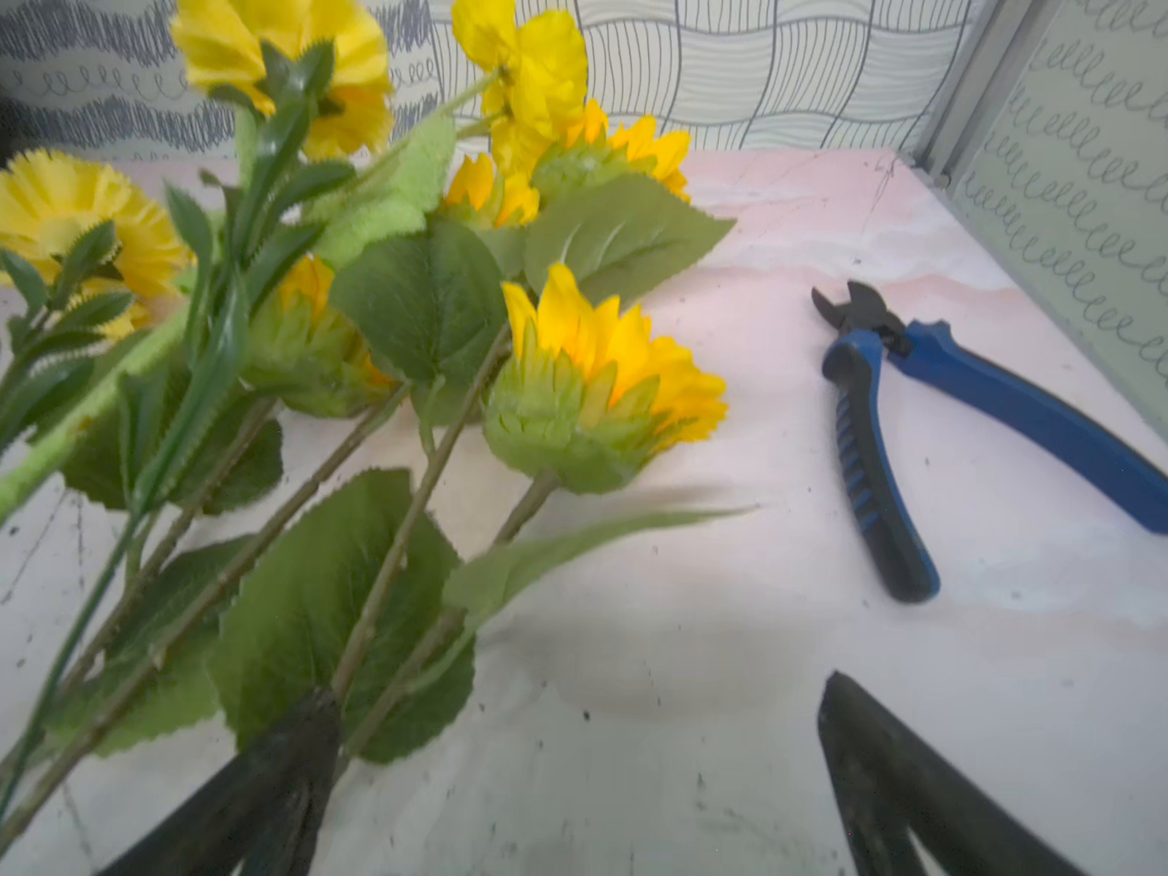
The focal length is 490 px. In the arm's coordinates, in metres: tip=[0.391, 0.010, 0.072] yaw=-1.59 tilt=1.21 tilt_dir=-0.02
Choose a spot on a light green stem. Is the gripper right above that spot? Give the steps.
Light green stem: pixel (50, 451)
Spot straight below the gripper: (573, 769)
Error right in the image ≈ -0.138 m
Error up in the image ≈ 0.054 m
Image right, in the arm's axes = (cos(yaw), sin(yaw)) = (cos(-1.59), sin(-1.59)) = (-0.019, -1.000)
Image up, in the arm's axes = (-sin(yaw), cos(yaw)) = (1.000, -0.019)
Move = error right × image right + error up × image up = -0.138 × (-0.019, -1.000) + 0.054 × (1.000, -0.019) = (0.057, 0.137) m
New position = tip + move = (0.391, 0.010) + (0.057, 0.137) = (0.448, 0.147) m
Distance to move = √(0.057² + 0.137²) = 0.148 m
Lined up (within 0.02 m)? 0.148 ≥ 0.02, so no
